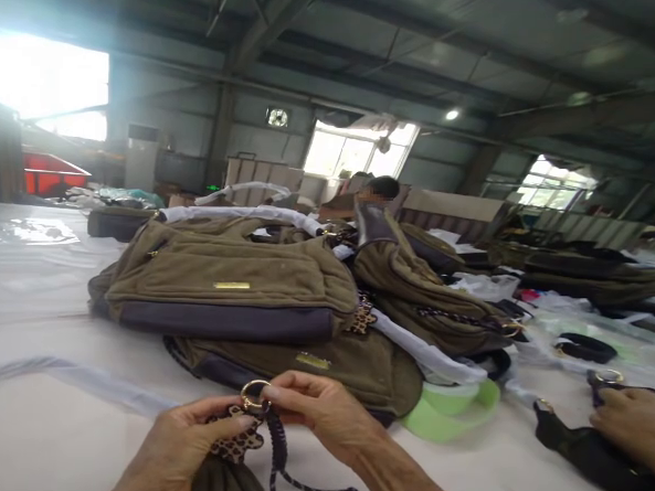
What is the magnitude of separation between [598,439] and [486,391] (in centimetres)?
12.5

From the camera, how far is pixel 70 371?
0.345 metres

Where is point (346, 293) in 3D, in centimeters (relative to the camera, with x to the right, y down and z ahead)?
(2.3, 8.1, 44.8)

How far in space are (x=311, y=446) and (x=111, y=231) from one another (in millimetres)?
1038

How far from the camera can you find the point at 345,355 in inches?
17.54

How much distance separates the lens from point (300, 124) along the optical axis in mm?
7526

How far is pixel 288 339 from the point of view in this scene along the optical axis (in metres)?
0.395

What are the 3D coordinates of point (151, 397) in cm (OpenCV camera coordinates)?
(-19.3, 22.6, 32.7)

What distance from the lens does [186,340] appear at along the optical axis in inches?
14.78

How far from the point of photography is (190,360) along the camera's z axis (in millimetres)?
365

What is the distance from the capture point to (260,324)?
0.388 meters

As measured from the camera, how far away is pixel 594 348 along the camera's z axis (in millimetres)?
904

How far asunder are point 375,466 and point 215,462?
0.136m

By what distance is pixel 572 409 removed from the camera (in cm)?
60.7

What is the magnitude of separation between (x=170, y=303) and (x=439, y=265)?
3.972 feet

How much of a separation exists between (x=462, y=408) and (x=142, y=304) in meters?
0.480

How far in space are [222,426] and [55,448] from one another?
0.596 ft

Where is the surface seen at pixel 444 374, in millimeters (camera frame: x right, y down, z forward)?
(151, 227, 479)
